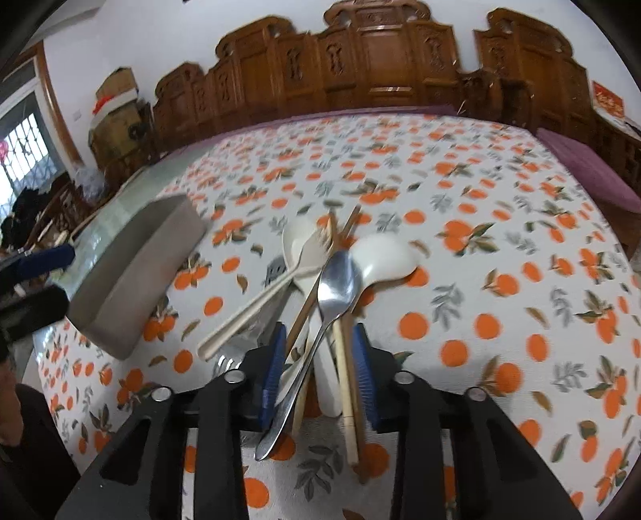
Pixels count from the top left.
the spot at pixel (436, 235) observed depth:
202 mm
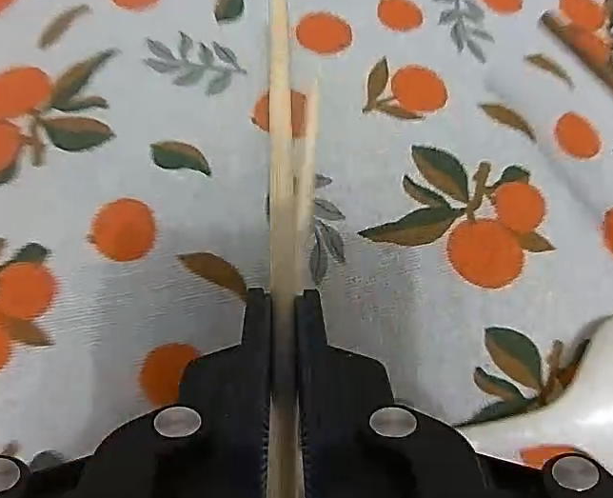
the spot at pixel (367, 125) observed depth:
200 mm
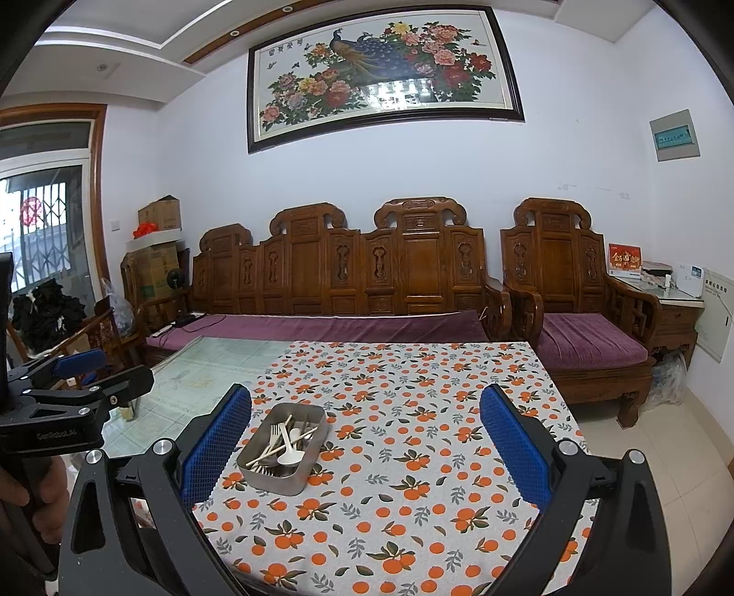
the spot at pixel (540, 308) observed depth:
885 mm
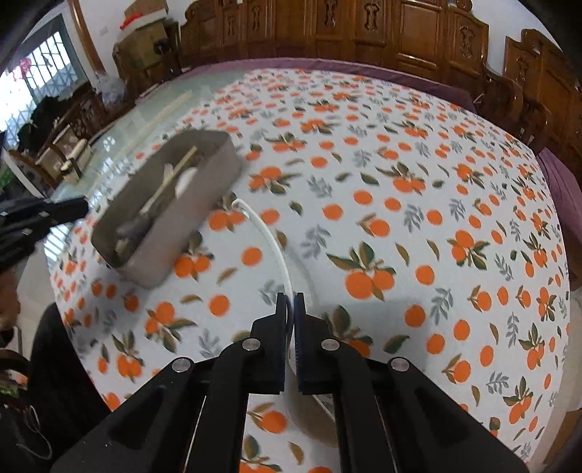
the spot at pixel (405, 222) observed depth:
216 mm
